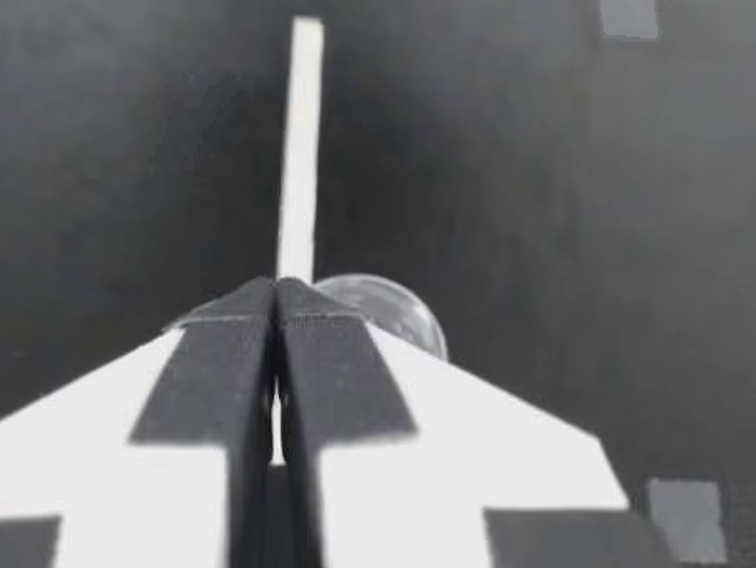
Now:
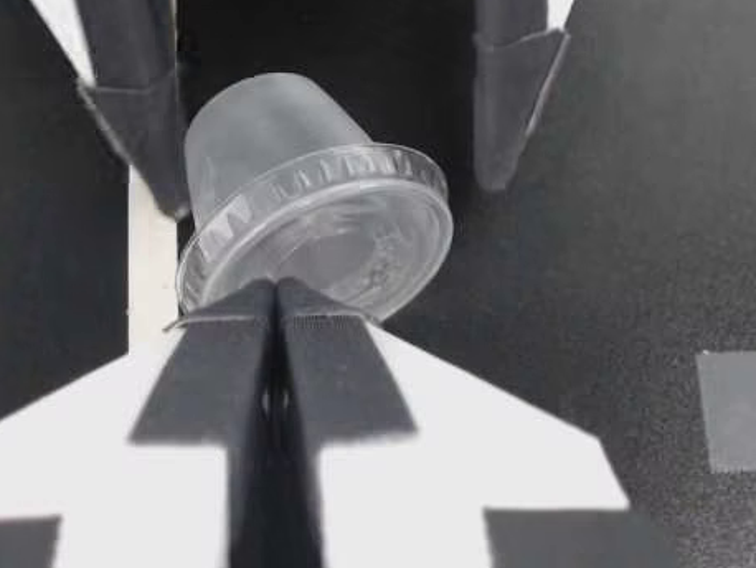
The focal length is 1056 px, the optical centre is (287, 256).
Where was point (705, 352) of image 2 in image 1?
[654, 479]
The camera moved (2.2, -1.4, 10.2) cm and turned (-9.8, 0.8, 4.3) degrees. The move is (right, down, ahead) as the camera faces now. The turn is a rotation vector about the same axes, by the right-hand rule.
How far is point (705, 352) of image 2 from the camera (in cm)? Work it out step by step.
Match in image 1: (654, 479)
Lens distortion: small
Without the rotation = (654, 479) rotated by (9.8, -0.8, -4.3) degrees = (639, 268)
Parallax in y = 268 - 352 = -84 px
Pixels from centre = 268 - 256 = 12 px
Depth = (focal length × move down - pixels from centre × move ahead) / parallax = (1056 × (-1.4) - 12 × 10.2) / (-84) = (-1478.4 - 122.4) / (-84) = -1600.8 / (-84) = 19.1 cm
